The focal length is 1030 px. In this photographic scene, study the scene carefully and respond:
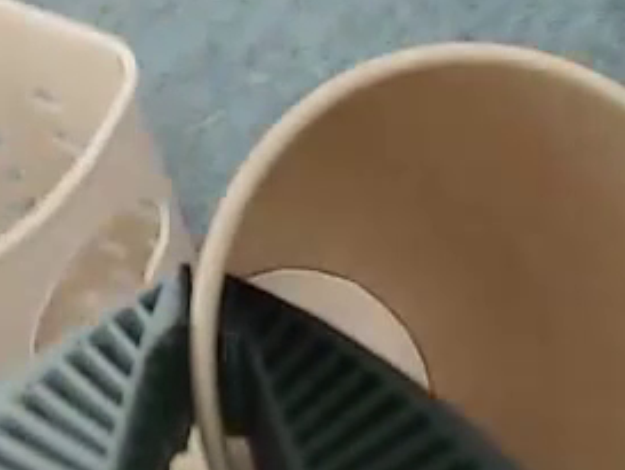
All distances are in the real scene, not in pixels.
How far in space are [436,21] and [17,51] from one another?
0.800 feet

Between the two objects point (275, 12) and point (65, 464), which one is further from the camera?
point (275, 12)

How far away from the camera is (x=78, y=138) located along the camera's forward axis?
0.968 ft

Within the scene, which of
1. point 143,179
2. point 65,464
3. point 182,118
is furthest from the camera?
point 182,118

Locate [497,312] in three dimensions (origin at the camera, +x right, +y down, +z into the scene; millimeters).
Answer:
(32, 13, 182)

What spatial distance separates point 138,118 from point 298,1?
267mm

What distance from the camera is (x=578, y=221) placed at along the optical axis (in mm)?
161

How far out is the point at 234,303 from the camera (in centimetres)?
12.7

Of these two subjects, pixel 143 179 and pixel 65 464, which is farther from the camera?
pixel 143 179

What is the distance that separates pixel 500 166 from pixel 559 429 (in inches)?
1.65

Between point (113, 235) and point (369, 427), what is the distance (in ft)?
0.59

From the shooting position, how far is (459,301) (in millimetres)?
189

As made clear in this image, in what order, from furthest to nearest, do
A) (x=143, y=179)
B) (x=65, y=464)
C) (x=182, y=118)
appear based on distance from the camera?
(x=182, y=118) > (x=143, y=179) > (x=65, y=464)

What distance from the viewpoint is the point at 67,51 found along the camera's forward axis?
10.22 inches

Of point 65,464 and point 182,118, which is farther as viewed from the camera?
point 182,118

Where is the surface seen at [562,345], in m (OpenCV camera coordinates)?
(0.040, 0.017, 0.170)

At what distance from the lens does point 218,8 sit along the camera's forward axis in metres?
0.50

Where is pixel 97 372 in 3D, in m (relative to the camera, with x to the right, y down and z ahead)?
(-0.023, 0.014, 0.110)

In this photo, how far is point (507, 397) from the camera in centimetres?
17.9

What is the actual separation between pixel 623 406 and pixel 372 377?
0.201 feet

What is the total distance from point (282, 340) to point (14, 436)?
3.2cm

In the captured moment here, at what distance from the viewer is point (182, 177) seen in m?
0.43

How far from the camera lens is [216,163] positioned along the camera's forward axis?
43.5cm
